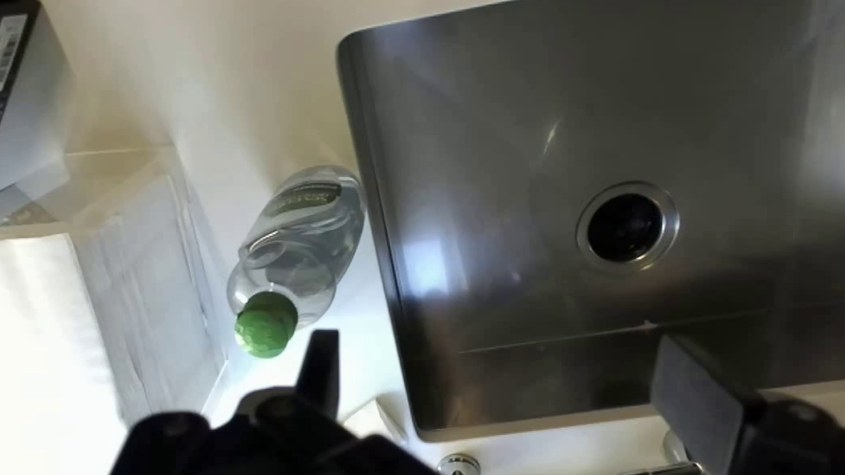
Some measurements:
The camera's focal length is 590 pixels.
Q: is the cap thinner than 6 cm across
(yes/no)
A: Yes.
